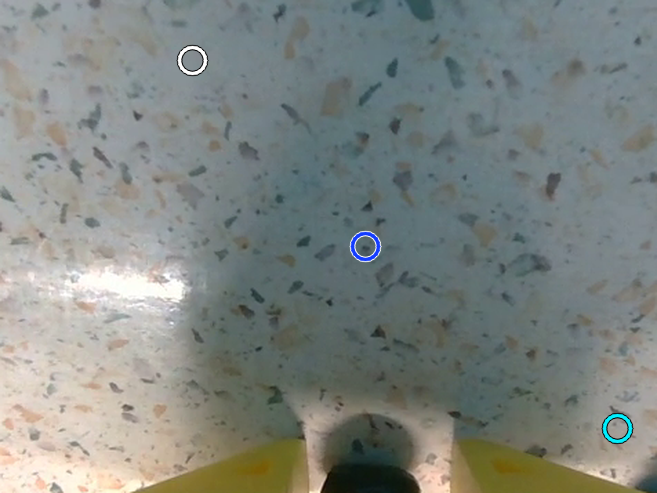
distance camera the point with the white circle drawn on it approximately 6.7 cm
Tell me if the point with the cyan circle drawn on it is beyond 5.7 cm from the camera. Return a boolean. true
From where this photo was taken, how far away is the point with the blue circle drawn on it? approximately 7.5 cm
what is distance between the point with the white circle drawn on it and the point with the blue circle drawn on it approximately 3.2 cm
